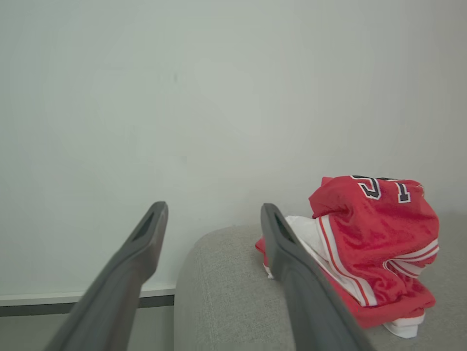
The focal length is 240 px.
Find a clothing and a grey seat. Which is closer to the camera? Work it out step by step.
Clothing: at (373, 234), depth ~ 25.3 cm
Grey seat: at (238, 293), depth ~ 30.8 cm
Depths: 25.3 < 30.8
Closer: clothing
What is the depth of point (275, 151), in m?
0.548
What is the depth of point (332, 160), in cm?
58.3
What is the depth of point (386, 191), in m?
0.259
